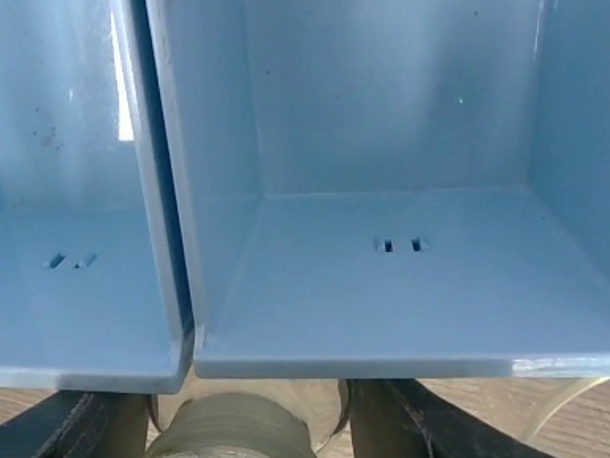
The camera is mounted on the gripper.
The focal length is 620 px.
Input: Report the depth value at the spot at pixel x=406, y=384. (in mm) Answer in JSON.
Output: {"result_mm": 111}
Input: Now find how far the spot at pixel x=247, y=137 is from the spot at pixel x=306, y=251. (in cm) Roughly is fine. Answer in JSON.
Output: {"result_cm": 3}
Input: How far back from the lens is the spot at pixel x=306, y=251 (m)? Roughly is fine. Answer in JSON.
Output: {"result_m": 0.13}
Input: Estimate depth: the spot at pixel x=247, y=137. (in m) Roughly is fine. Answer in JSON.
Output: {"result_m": 0.15}
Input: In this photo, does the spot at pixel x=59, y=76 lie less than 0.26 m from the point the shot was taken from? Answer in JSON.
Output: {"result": true}
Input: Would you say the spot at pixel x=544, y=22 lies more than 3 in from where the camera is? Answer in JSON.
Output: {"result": true}
